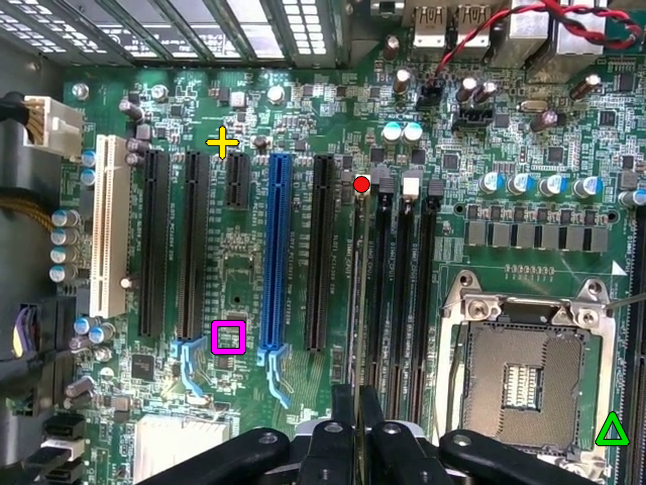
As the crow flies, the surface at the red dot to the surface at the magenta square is 9.9 cm.
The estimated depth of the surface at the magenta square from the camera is 19.6 cm.
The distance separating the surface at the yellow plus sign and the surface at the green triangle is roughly 22.4 cm.
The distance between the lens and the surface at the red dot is 16.9 cm.
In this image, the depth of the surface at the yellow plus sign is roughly 19.3 cm.
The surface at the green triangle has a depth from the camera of 17.8 cm.
